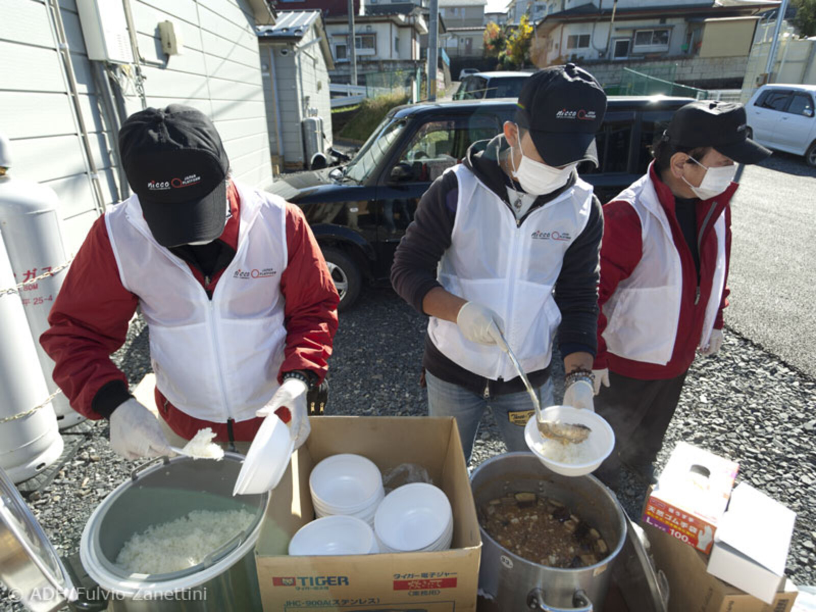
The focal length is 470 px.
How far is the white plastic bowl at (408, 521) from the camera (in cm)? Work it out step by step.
Endpoints: (373, 517), (453, 517)
True size ≈ 23.5 cm
Size in pixels = 453 - 373 = 80 px
Distance = focal length * true size / size in pixels = 470 * 23.5 / 80 = 138.1 cm
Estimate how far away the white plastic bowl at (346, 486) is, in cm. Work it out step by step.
Endpoints: (308, 485), (383, 486)
True size ≈ 24.4 cm
Size in pixels = sqrt((383 - 308)^2 + (486 - 485)^2) = 75 px
Distance = focal length * true size / size in pixels = 470 * 24.4 / 75 = 152.9 cm
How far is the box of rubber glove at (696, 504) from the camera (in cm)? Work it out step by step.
Endpoints: (707, 450), (674, 537)
True size ≈ 25.1 cm
Size in pixels = sqrt((707 - 674)^2 + (537 - 450)^2) = 93 px
Distance = focal length * true size / size in pixels = 470 * 25.1 / 93 = 126.8 cm
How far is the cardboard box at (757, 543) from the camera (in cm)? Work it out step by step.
Endpoints: (774, 499), (731, 586)
True size ≈ 23.1 cm
Size in pixels = sqrt((774 - 731)^2 + (586 - 499)^2) = 97 px
Distance = focal length * true size / size in pixels = 470 * 23.1 / 97 = 111.9 cm
